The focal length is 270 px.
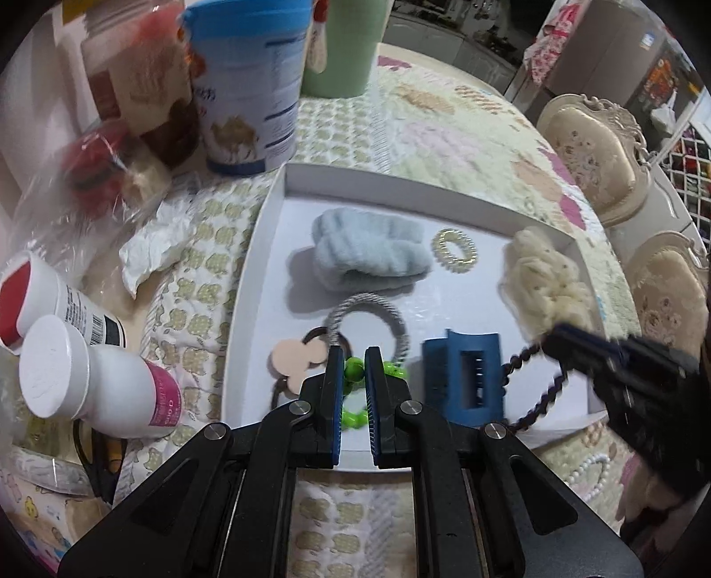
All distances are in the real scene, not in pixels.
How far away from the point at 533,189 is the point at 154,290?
1.572 feet

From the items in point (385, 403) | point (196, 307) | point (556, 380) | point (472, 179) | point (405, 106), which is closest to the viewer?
point (385, 403)

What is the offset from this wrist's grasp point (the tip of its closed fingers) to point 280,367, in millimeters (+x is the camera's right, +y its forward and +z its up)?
(-43, 28, -12)

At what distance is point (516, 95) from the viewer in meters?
1.409

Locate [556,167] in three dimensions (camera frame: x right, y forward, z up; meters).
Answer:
(0.420, 0.403, 0.254)

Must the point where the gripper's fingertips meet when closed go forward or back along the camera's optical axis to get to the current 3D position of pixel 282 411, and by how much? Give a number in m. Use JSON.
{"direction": "back", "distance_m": 0.053}

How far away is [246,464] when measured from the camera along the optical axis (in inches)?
2.55

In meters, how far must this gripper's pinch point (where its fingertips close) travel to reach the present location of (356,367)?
0.017

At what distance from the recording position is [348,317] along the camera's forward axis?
18.7 cm

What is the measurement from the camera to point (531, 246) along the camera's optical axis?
21.3cm

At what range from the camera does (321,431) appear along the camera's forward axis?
0.241 feet

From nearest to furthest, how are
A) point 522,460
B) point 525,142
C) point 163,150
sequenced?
1. point 522,460
2. point 163,150
3. point 525,142

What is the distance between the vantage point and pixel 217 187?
0.220m

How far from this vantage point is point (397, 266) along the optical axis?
0.177m

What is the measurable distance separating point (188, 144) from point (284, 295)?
0.209m

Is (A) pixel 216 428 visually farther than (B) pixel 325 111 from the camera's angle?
No

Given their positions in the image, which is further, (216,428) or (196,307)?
(196,307)

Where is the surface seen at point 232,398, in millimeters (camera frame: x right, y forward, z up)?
(-65, 132, -58)

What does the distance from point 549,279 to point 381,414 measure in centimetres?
21.7

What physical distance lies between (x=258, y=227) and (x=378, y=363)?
11.9 cm

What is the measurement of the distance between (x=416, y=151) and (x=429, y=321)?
214mm

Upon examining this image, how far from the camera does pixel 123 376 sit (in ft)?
0.284

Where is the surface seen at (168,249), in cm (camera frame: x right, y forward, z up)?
(-12.7, 15.8, 2.9)

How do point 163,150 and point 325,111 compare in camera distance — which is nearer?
point 163,150

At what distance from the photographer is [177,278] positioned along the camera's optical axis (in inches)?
6.97

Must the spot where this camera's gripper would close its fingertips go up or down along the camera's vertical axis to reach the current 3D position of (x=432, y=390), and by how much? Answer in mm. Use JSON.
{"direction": "down", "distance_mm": 30}

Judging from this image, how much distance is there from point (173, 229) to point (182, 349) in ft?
0.280
